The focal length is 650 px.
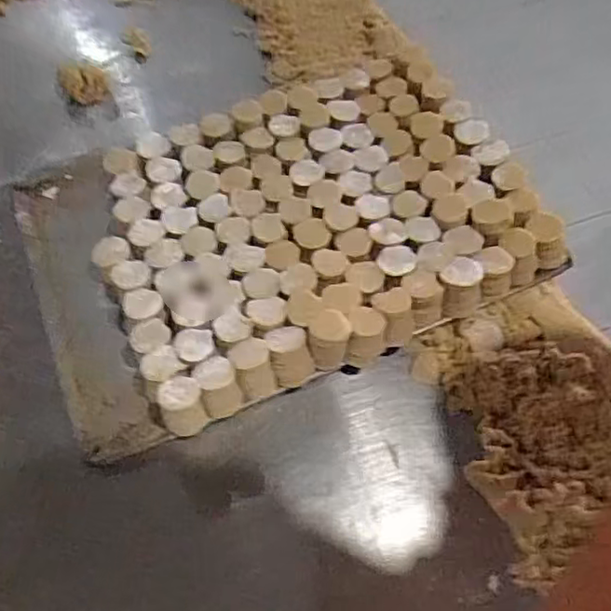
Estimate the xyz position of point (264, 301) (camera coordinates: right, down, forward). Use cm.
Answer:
(-3.4, -0.3, 54.7)

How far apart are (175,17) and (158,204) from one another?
366 millimetres

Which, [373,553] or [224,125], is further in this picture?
[224,125]

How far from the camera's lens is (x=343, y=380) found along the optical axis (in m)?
0.553

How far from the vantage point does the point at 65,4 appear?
34.27 inches

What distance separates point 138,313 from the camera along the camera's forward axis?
1.815 ft

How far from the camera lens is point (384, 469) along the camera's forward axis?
0.512 metres

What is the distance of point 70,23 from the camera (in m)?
0.857

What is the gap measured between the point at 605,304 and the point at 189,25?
1.338 m

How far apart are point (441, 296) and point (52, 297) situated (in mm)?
356

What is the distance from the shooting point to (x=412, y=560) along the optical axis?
47.5cm

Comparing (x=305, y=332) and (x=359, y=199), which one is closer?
(x=305, y=332)

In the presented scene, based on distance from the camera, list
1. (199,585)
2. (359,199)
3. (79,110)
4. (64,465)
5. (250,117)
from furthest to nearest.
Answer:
1. (79,110)
2. (250,117)
3. (359,199)
4. (64,465)
5. (199,585)

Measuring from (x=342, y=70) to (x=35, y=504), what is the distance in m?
0.547

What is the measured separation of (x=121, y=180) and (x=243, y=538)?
0.357 m

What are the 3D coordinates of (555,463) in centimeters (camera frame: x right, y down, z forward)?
(19.5, 12.3, 50.6)

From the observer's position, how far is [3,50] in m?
0.824

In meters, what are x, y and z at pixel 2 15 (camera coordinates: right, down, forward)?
(-0.400, -0.382, 0.862)

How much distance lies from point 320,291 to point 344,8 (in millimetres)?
456

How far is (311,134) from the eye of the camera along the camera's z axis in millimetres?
647

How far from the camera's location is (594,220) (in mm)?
1756

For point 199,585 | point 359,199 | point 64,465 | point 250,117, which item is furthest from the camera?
point 250,117

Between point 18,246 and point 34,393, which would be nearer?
point 34,393
